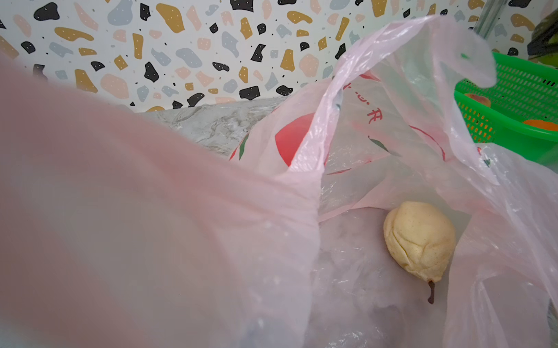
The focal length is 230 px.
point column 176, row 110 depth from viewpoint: 56.5 cm.
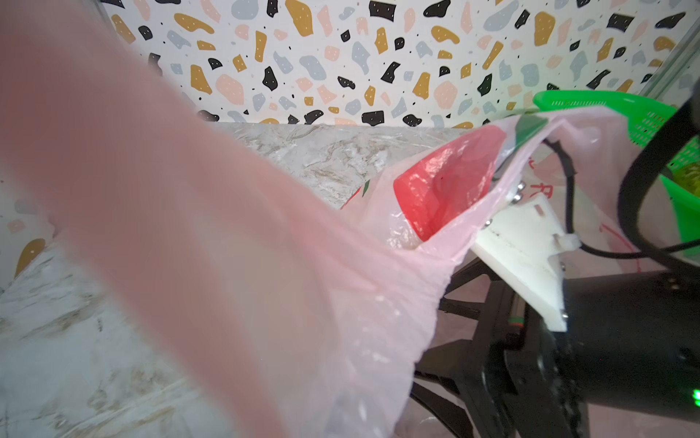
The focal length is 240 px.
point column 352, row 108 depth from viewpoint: 59.4 cm.
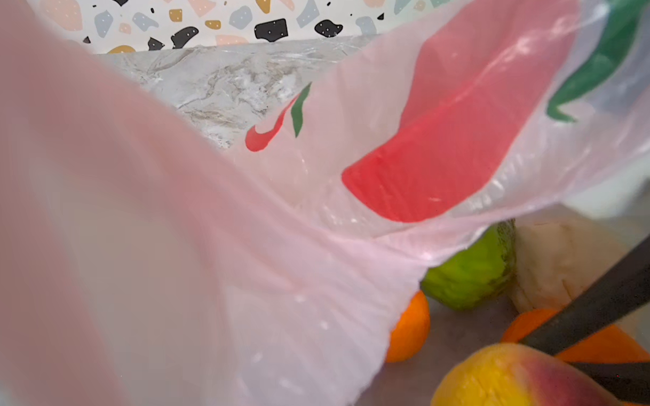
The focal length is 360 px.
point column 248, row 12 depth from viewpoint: 56.5 cm.
